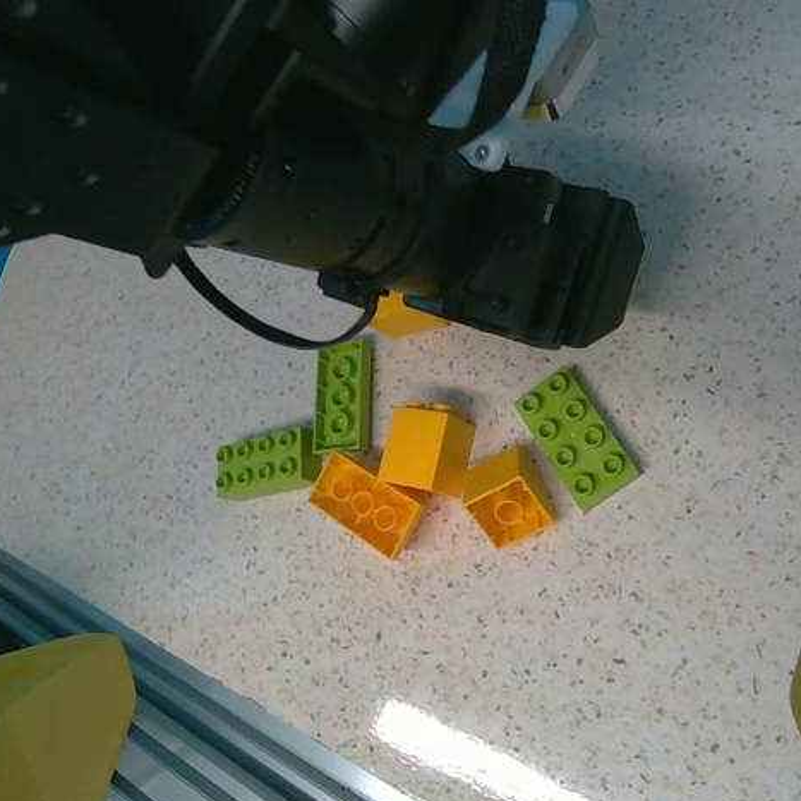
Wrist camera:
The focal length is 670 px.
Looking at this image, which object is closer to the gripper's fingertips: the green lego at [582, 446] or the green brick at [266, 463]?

The green lego.

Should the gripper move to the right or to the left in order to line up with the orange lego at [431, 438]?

Left.

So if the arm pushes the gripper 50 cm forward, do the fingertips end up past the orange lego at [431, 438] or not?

Yes.

